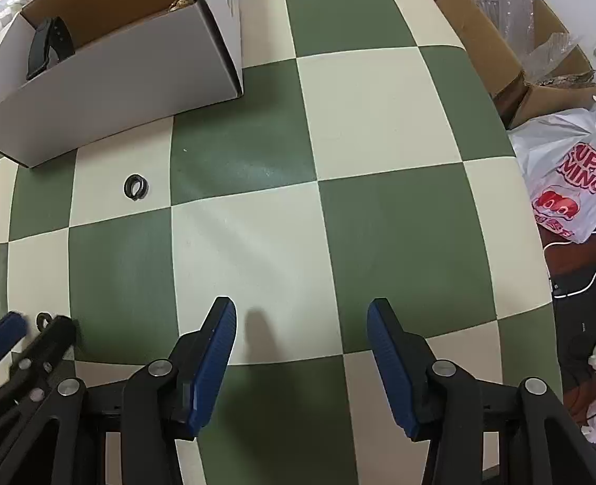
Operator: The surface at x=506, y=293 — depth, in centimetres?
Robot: Around 13.1 cm.
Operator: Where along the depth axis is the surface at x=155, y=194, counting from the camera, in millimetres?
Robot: Around 159 mm.
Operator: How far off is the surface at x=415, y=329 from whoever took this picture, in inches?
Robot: Around 5.3 in.
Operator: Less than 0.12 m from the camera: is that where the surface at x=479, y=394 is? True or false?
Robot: True.
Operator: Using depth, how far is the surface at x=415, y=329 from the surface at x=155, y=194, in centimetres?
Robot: Around 14.5 cm.
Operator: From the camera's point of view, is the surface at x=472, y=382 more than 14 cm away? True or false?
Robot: False.
